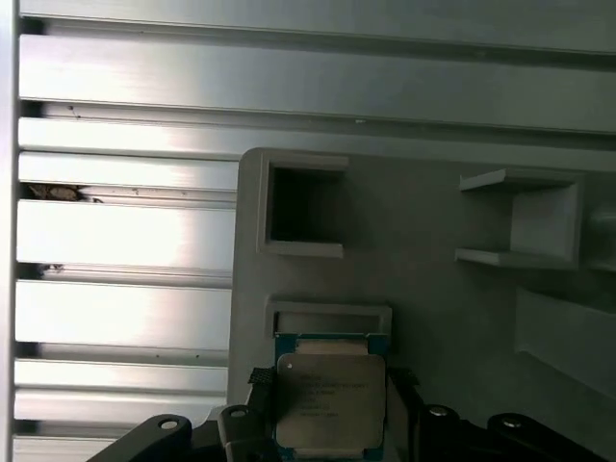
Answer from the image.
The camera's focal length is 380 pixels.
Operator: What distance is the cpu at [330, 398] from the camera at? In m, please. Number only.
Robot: 0.145
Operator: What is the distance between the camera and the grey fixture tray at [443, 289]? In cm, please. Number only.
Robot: 18.5
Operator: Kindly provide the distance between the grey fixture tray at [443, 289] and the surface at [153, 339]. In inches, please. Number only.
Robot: 5.7
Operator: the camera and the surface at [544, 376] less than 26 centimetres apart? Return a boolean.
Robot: true
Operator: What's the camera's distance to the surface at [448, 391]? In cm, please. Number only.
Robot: 18.8
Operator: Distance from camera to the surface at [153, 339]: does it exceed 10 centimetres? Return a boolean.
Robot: true
